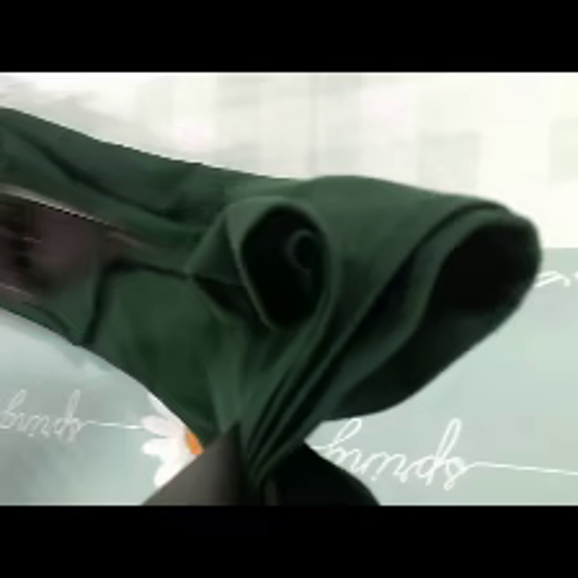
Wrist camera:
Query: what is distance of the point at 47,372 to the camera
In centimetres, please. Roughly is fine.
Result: 53 cm.
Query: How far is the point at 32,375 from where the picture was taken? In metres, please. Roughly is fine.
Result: 0.53 m.
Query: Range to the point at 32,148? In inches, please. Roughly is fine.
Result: 20 in.
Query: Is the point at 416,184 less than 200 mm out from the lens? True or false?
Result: False.
